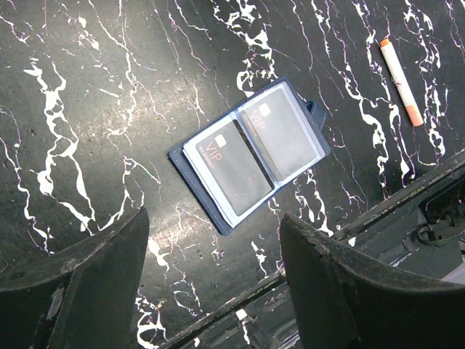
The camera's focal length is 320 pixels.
Operator: If the black credit card at (225, 149) were used as a stand-in for the size of the card holder at (248, 154), would that underestimate or overestimate the size of the card holder at (248, 154)?
Robot: underestimate
Operator: If a lidar swept both from the same distance, which of the card holder at (248, 154) or the black credit card at (225, 149) would it hit with more beams?
Robot: the card holder
